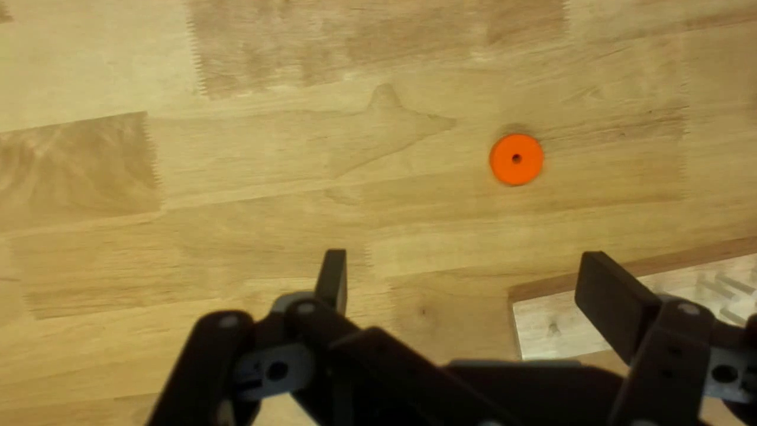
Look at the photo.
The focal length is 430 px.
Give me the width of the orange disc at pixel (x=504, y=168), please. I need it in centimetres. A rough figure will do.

4 cm

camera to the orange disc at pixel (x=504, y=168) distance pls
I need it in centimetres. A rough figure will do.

33 cm

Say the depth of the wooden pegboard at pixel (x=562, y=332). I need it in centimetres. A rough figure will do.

35 cm

